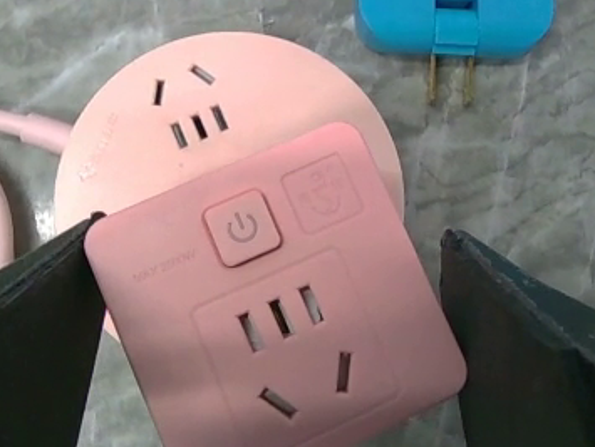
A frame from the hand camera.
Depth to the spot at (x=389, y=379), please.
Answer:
12.4 centimetres
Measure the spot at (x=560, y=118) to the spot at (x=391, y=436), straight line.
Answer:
12.0 centimetres
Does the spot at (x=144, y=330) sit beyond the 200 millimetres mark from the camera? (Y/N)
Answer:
N
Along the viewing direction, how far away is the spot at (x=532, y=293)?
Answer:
10.3 centimetres
